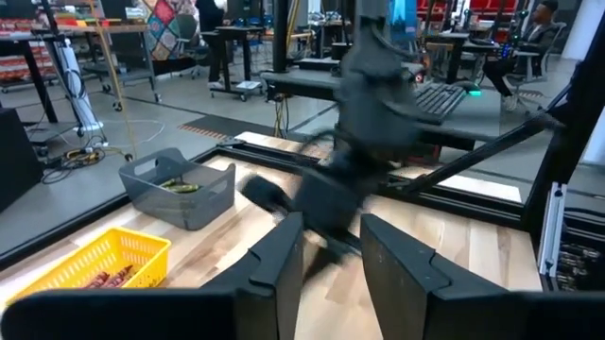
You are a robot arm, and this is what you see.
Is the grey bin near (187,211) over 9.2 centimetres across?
yes
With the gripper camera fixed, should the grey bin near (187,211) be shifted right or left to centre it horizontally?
right
